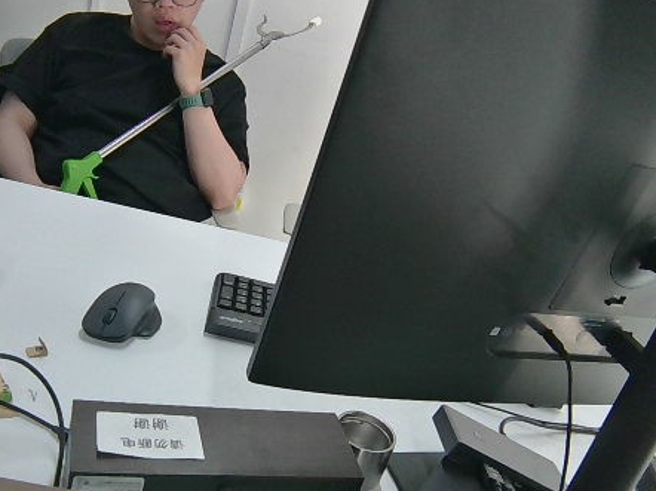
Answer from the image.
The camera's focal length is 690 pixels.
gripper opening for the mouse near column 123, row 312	3 inches
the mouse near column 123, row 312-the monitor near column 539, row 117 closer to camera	The monitor
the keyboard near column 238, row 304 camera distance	33 inches
